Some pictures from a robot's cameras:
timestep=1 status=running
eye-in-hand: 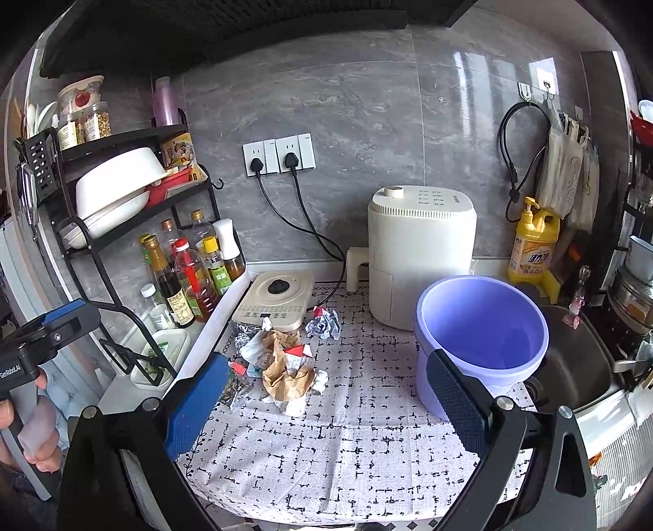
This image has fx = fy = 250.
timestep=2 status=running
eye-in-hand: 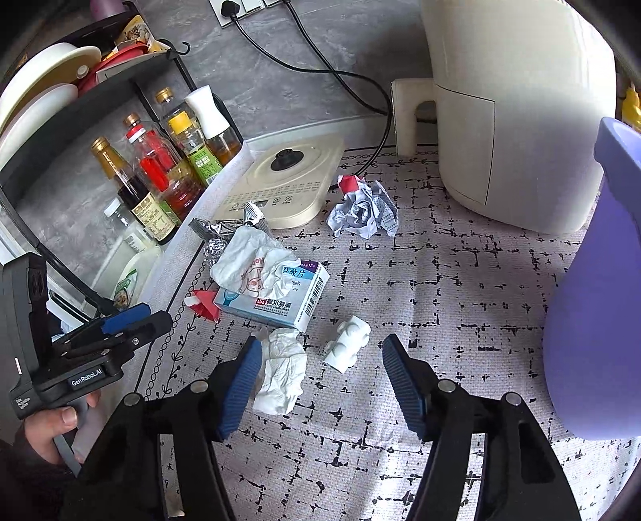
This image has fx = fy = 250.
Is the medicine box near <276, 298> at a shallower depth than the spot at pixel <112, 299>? Yes.
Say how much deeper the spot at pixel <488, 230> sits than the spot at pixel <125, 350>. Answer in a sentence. The depth of the spot at pixel <488, 230> exceeds that of the spot at pixel <125, 350> by 86 mm.
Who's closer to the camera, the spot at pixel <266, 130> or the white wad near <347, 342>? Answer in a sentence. Between the spot at pixel <266, 130> and the white wad near <347, 342>, the lens is nearest to the white wad near <347, 342>.
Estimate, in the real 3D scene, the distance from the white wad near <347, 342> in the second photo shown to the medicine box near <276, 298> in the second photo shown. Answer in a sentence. The white wad near <347, 342> in the second photo shown and the medicine box near <276, 298> in the second photo shown sit about 75 mm from each other.
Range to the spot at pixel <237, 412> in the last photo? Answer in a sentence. The spot at pixel <237, 412> in the last photo sits 75 mm from the camera.
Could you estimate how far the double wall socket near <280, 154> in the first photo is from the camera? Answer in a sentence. Measured from the camera, the double wall socket near <280, 154> in the first photo is 538 mm away.
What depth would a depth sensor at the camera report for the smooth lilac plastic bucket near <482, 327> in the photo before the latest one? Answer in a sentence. By my estimate, the smooth lilac plastic bucket near <482, 327> in the photo before the latest one is 364 mm from the camera.
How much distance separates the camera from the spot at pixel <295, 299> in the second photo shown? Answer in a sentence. The spot at pixel <295, 299> in the second photo shown sits 209 mm from the camera.
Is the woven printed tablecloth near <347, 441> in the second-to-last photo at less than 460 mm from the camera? Yes.
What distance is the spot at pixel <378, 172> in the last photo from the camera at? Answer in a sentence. The distance from the camera to the spot at pixel <378, 172> in the last photo comes out to 324 mm.
